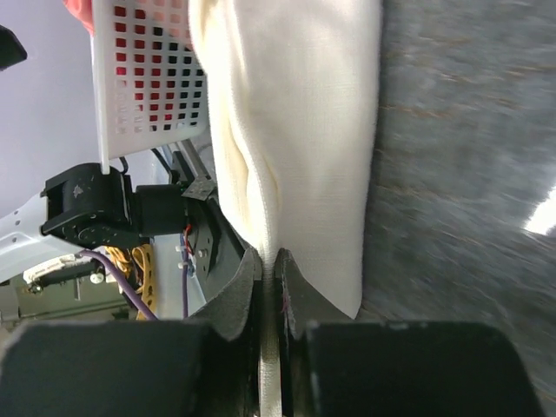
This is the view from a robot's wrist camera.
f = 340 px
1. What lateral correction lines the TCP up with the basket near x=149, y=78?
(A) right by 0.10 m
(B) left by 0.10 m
(B)
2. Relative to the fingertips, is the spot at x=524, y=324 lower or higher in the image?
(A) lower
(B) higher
(A)
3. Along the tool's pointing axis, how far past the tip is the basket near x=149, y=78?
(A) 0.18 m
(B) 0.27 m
(A)
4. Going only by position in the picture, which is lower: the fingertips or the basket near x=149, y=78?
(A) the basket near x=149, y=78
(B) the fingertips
(B)
